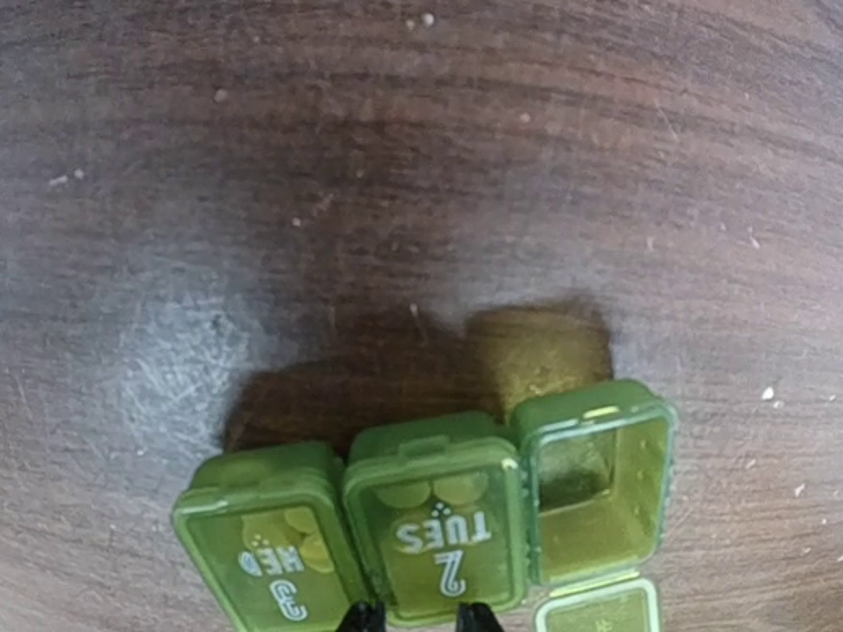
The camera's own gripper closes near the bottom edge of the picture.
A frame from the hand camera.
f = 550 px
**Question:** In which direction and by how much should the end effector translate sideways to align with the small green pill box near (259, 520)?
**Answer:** About 2.6cm left.

